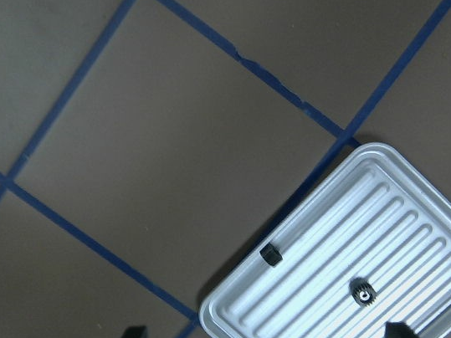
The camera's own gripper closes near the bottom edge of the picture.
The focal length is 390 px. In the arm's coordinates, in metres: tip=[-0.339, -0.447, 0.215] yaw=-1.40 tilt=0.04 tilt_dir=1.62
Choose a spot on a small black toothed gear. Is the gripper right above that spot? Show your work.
Small black toothed gear: pixel (362, 291)
Where the gripper would land: (257, 225)
Gap right in the image ≈ 0.105 m
Gap up in the image ≈ -0.067 m
Image right, in the arm's axes = (cos(yaw), sin(yaw)) = (cos(-1.40), sin(-1.40)) = (0.170, -0.985)
Image up, in the arm's axes = (-sin(yaw), cos(yaw)) = (0.985, 0.170)
Move = gap right × image right + gap up × image up = 0.105 × (0.170, -0.985) + (-0.067) × (0.985, 0.170) = (-0.048, -0.115) m
Goal = tip + move = (-0.339, -0.447) + (-0.048, -0.115) = (-0.387, -0.562) m
Distance to move = √((-0.048)² + (-0.115)²) = 0.125 m
Lined up (within 0.02 m)? 0.125 ≥ 0.02, so no
